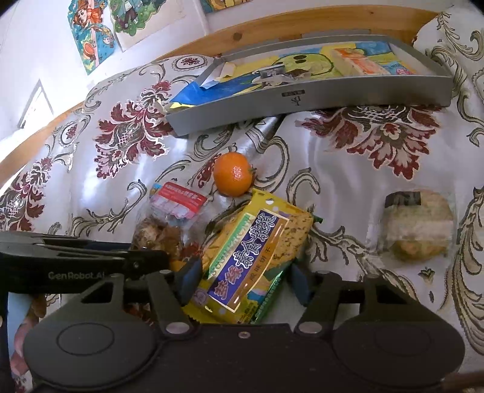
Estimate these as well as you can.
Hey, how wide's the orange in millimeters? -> Side to side, the width of the orange is about 32 mm.
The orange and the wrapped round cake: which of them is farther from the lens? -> Comparing the wrapped round cake and the orange, the more distant object is the orange.
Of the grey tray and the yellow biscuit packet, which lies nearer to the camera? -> Of the grey tray and the yellow biscuit packet, the one in front from the camera's view is the yellow biscuit packet.
